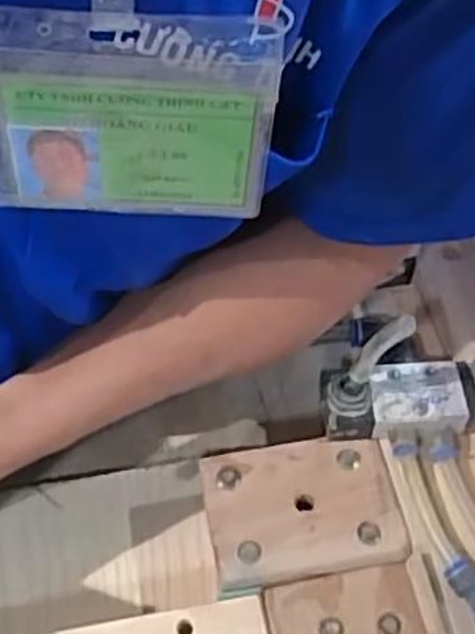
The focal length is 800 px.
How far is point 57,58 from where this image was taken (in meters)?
0.237

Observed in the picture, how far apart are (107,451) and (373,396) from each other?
19.7cm

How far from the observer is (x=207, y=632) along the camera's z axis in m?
0.415

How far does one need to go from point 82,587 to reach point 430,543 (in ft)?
0.673

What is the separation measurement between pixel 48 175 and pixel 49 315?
0.389 feet

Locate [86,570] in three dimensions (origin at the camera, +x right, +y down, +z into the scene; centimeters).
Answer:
(-9.1, 15.2, 48.6)

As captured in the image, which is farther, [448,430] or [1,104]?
[448,430]

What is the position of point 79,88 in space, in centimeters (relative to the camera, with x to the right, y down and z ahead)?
(-5.0, -7.2, 24.6)

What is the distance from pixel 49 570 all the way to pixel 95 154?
30.9 cm

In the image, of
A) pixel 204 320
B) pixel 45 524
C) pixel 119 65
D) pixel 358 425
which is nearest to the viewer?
pixel 119 65

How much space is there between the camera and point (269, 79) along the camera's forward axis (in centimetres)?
24.6

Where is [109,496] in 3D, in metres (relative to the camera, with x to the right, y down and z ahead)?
(-0.082, 0.114, 0.513)

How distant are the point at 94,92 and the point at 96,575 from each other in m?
0.330

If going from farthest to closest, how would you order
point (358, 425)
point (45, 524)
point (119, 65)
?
1. point (45, 524)
2. point (358, 425)
3. point (119, 65)

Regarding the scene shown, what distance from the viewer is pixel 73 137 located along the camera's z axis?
10.33 inches

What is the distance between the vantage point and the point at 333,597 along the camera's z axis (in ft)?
1.381

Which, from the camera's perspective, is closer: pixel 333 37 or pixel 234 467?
pixel 333 37

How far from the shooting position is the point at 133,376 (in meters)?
0.394

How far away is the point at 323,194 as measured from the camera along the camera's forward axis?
0.339m

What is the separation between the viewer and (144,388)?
39.6 cm

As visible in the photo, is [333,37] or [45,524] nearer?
[333,37]

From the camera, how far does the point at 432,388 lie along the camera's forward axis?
1.458 ft

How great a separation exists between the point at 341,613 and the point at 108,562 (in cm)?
14.8
